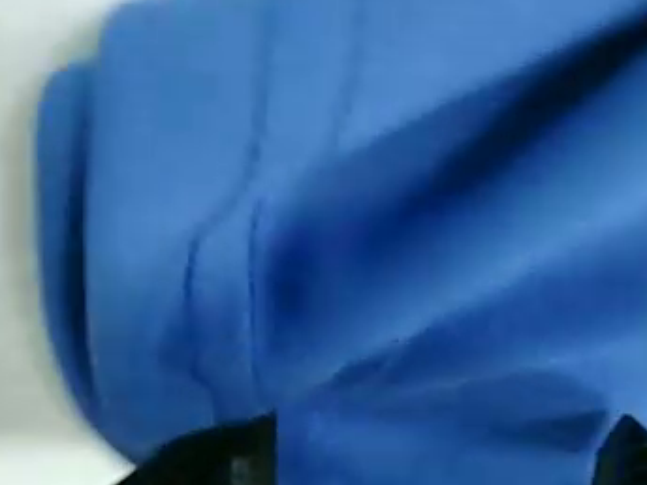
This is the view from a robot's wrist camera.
Q1. What's the spatial distance between the blue shirt at pixel (497, 181) and point (113, 476)? Roughly is fine.
A1. about 7 centimetres

Q2. Under 7 centimetres from the camera, the blue shirt at pixel (497, 181)?
A2. no

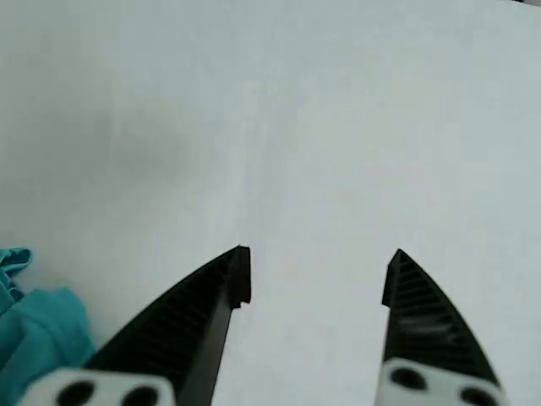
Q3. What's the spatial distance between point (490, 151) and the wrinkled teal shirt at pixel (38, 339)? Roughly is fine.
A3. about 32 centimetres

Q4. Under 30 centimetres from the camera, the wrinkled teal shirt at pixel (38, 339)?
A4. yes

